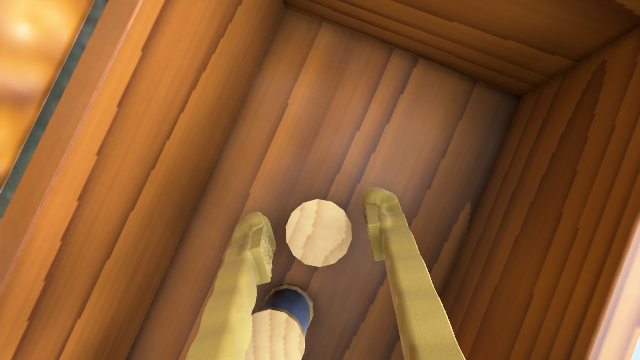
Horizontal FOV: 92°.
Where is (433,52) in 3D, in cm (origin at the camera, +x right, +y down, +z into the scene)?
(7.4, -8.3, 20.3)

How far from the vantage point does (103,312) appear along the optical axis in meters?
0.164

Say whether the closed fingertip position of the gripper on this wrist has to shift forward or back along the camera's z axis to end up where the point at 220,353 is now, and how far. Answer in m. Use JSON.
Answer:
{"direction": "back", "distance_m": 0.091}

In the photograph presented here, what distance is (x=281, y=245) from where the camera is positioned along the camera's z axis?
0.694 feet

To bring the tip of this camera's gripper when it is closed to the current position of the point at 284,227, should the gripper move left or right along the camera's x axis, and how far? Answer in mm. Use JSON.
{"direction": "left", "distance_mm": 23}

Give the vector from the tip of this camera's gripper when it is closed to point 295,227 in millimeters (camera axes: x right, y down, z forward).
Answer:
(-11, 1, -14)

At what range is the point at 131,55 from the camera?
115 millimetres

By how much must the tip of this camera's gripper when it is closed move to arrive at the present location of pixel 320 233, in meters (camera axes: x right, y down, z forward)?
(0.001, 0.003, -0.015)

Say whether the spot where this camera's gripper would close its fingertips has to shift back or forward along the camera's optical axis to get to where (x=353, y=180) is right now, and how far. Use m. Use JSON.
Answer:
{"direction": "forward", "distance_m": 0.041}

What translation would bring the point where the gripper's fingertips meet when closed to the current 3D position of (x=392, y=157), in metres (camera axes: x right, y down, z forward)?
(0.051, -0.039, 0.040)

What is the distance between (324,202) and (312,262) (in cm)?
3.1

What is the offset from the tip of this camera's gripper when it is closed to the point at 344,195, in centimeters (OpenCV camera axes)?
(1.8, -1.3, 4.0)

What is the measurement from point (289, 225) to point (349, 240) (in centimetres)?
3.1

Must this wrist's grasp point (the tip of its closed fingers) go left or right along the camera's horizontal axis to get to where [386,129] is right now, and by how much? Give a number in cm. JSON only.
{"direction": "right", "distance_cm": 4.7}

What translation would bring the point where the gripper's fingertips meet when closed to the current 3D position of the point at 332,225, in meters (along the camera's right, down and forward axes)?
(0.008, -0.001, -0.015)

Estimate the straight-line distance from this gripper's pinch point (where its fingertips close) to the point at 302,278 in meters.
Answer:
0.057

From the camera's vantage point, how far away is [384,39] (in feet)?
0.695

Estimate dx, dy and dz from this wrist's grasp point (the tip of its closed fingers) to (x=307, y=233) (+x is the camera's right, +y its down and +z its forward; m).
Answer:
(-0.005, 0.004, -0.014)

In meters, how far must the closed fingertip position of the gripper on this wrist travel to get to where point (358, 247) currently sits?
0.050

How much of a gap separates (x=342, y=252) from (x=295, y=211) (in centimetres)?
3.1
